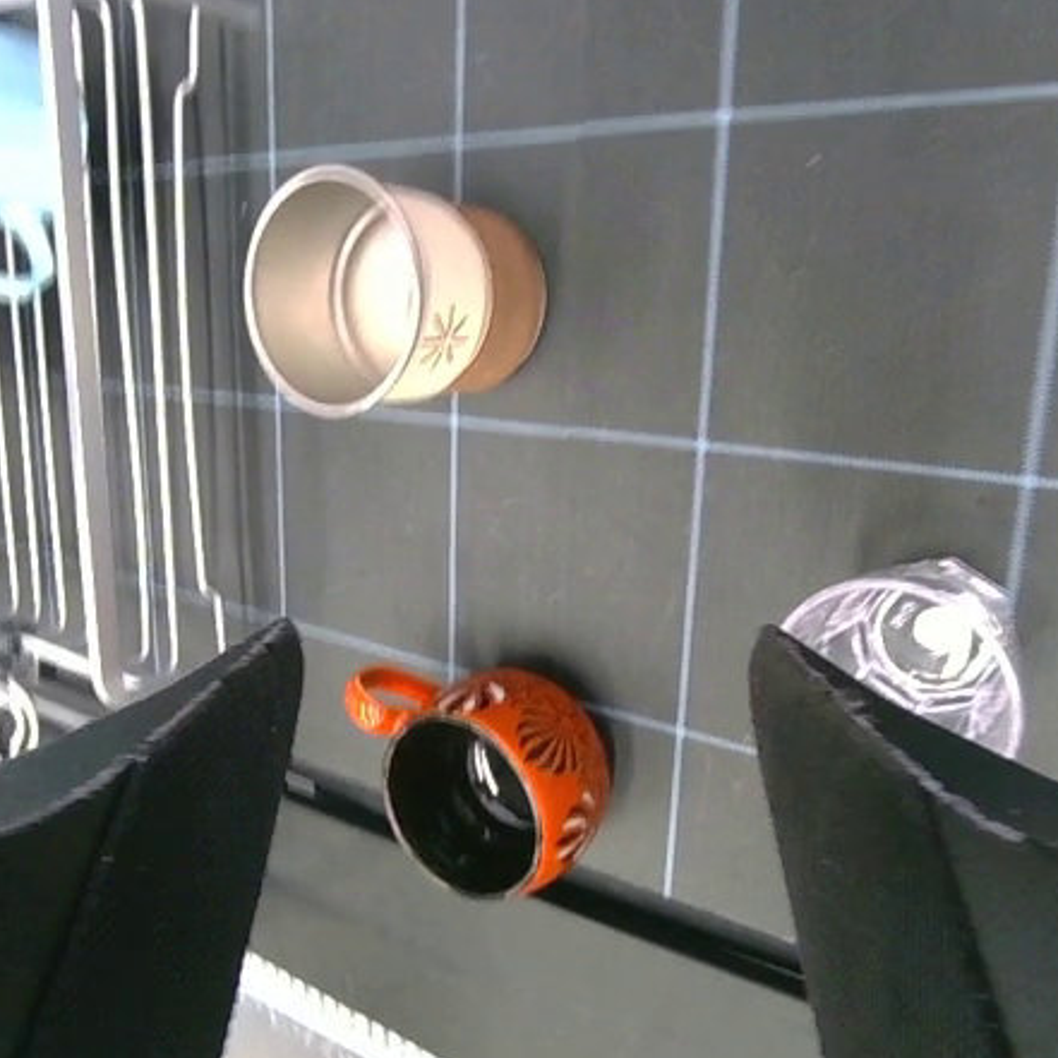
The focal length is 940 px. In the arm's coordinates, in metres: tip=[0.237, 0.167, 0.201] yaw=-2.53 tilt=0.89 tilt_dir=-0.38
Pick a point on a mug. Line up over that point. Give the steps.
Mug: at (481, 833)
Spot straight below the gripper: (855, 504)
Gap right in the picture ≈ -0.130 m
Gap up in the picture ≈ -0.141 m
Picture right, in the arm's axes = (cos(yaw), sin(yaw)) = (cos(-2.53), sin(-2.53)) = (-0.819, -0.574)
Picture up, in the arm's axes = (-sin(yaw), cos(yaw)) = (0.574, -0.819)
Move = gap right × picture right + gap up × picture up = -0.130 × (-0.819, -0.574) + (-0.141) × (0.574, -0.819) = (0.026, 0.190) m
Goal = tip + move = (0.237, 0.167) + (0.026, 0.190) = (0.263, 0.357) m
Length of the move = √(0.026² + 0.190²) = 0.192 m
Lined up before the move (within 0.02 m)? 0.192 ≥ 0.02, so no
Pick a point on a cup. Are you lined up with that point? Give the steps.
Cup: at (389, 293)
Spot straight below the gripper: (855, 504)
Gap right in the picture ≈ -0.174 m
Gap up in the picture ≈ 0.069 m
Picture right, in the arm's axes = (cos(yaw), sin(yaw)) = (cos(-2.53), sin(-2.53)) = (-0.819, -0.574)
Picture up, in the arm's axes = (-sin(yaw), cos(yaw)) = (0.574, -0.819)
Move = gap right × picture right + gap up × picture up = -0.174 × (-0.819, -0.574) + 0.069 × (0.574, -0.819) = (0.182, 0.043) m
Goal = tip + move = (0.237, 0.167) + (0.182, 0.043) = (0.419, 0.210) m
Length of the move = √(0.182² + 0.043²) = 0.187 m
Lined up (within 0.02 m)? 0.187 ≥ 0.02, so no
